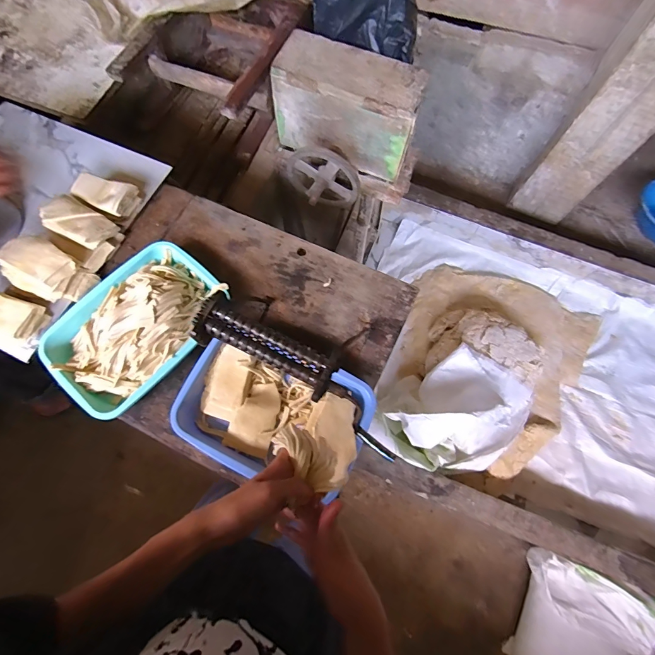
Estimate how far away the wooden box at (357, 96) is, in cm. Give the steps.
Endpoints: (270, 80), (414, 127)
Actual size ≈ 38.2 cm
Apparent size = √((414 − 270)² + (127 − 80)²) = 151 px
Focal length ≈ 370 px
Depth = focal length × actual size ÷ apparent size = 370 × 38.2 ÷ 151 = 93.6 cm
